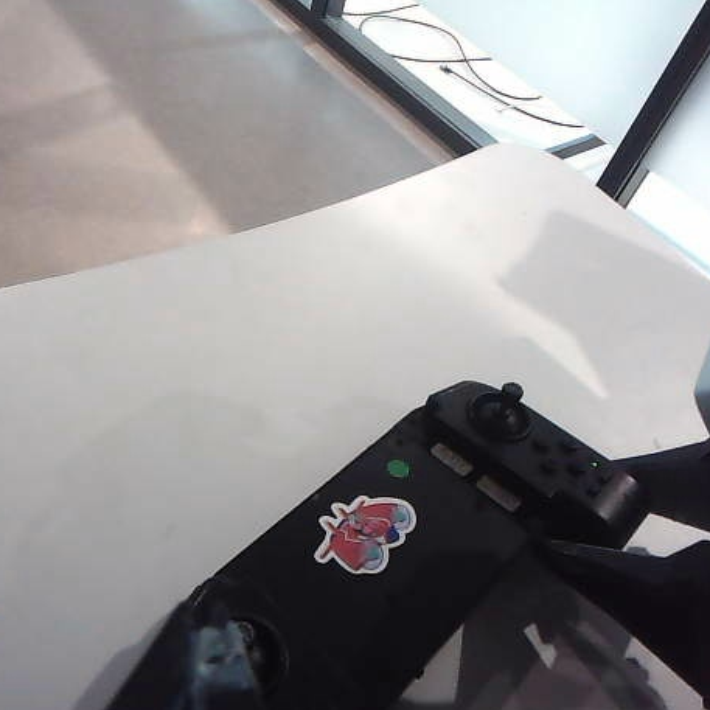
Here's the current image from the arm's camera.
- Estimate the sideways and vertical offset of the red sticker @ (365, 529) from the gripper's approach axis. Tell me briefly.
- Move 5.0 centimetres to the right and 13.4 centimetres down.
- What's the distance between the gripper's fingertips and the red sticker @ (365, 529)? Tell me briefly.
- It's 21.6 centimetres.
